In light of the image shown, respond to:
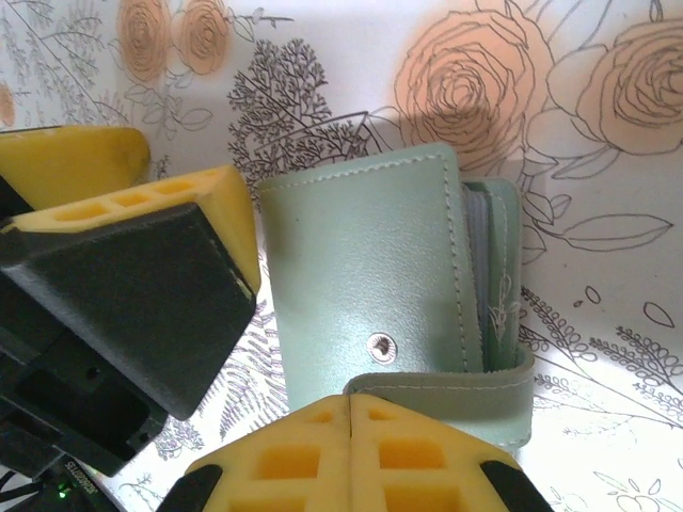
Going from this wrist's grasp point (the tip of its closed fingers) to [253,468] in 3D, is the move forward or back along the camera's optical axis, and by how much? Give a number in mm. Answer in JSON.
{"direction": "back", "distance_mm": 30}

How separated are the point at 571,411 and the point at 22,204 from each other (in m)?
0.204

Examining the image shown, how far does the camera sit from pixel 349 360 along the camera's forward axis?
11.8 centimetres

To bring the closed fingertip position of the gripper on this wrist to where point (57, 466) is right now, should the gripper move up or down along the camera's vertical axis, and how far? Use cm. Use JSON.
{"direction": "down", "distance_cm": 14.5}

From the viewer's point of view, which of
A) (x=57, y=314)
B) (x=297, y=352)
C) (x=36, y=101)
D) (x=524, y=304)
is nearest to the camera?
(x=57, y=314)

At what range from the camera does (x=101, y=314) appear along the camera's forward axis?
0.085 m

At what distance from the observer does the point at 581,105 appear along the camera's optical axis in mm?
92

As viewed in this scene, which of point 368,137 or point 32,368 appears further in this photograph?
point 368,137

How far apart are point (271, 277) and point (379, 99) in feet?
0.206

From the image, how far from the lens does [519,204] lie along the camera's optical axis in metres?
0.099

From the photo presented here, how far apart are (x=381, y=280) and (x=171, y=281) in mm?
50

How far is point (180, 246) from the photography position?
0.094 metres

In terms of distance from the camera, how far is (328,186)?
11.1 cm

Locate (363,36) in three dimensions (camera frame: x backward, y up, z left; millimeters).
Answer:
(-119, 63, -5)

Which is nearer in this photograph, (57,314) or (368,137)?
(57,314)

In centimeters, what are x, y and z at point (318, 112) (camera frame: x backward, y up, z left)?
(-13.4, 4.6, 0.8)

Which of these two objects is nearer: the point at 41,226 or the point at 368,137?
the point at 41,226

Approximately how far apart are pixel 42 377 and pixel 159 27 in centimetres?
14.6

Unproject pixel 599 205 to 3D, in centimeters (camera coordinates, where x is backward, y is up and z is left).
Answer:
(-9.4, 1.1, -5.8)

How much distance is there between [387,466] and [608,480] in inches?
2.84

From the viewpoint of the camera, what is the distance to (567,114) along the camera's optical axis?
9.4cm

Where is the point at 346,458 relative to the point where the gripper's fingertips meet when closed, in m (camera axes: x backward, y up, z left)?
(0.028, 0.004, 0.001)

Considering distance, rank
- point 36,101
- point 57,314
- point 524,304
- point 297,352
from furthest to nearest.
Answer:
1. point 36,101
2. point 297,352
3. point 524,304
4. point 57,314

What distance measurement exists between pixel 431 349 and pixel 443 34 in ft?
0.262

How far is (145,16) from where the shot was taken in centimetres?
17.4

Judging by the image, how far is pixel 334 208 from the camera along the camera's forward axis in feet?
0.363

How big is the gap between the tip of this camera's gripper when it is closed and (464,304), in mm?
36
